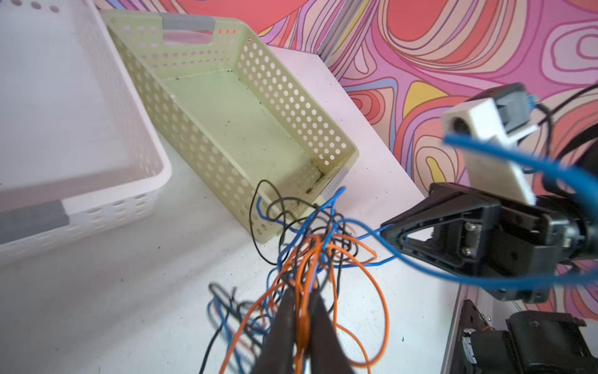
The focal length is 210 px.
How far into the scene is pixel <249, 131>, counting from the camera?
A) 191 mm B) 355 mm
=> B) 355 mm
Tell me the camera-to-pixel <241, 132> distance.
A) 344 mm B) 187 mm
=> A) 344 mm
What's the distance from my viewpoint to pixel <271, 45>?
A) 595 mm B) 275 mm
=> A) 595 mm
